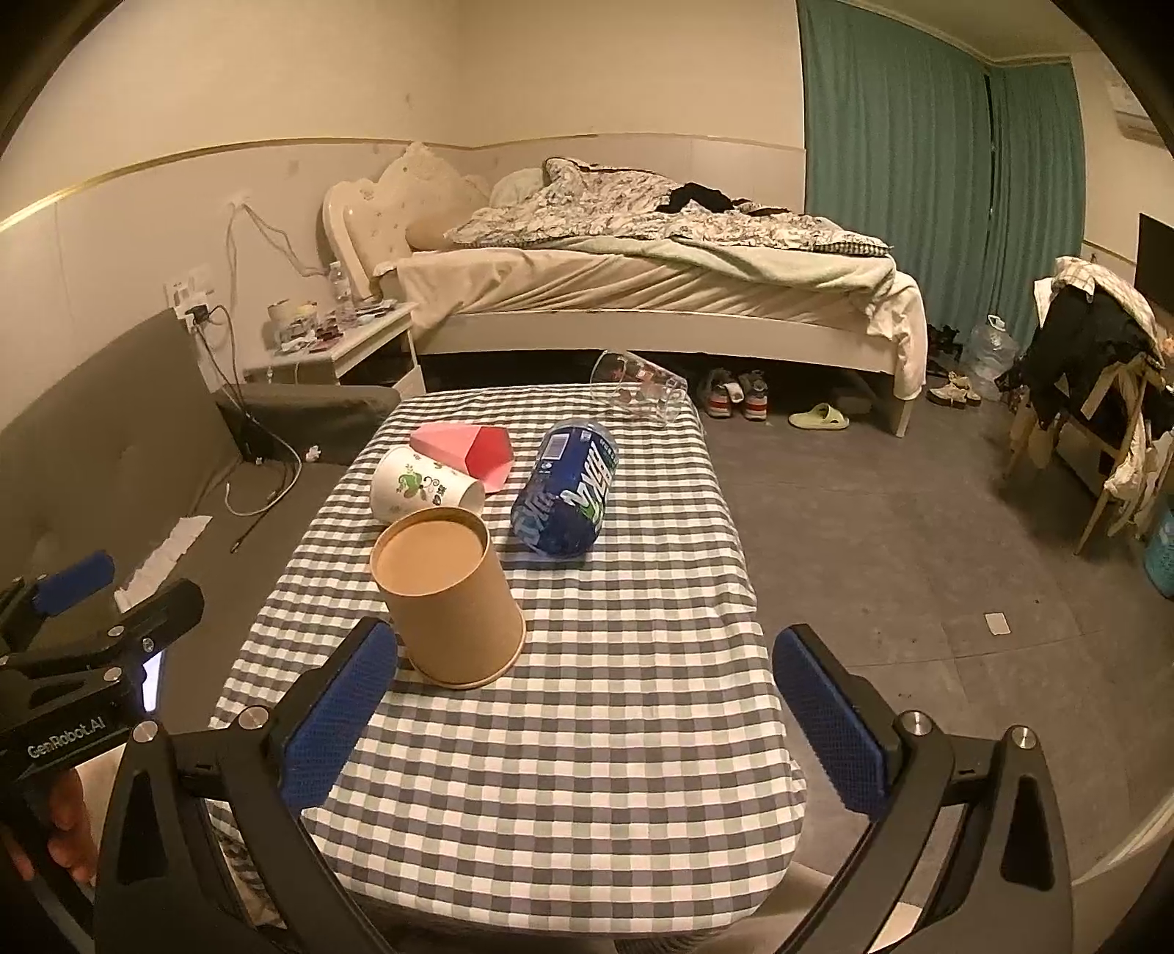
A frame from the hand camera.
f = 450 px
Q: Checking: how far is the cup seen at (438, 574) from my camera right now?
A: 24.0 centimeters
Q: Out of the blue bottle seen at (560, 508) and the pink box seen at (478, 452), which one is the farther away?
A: The pink box
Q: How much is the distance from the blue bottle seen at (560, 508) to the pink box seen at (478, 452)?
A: 11.8 centimeters
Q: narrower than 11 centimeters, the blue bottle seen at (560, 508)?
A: Yes
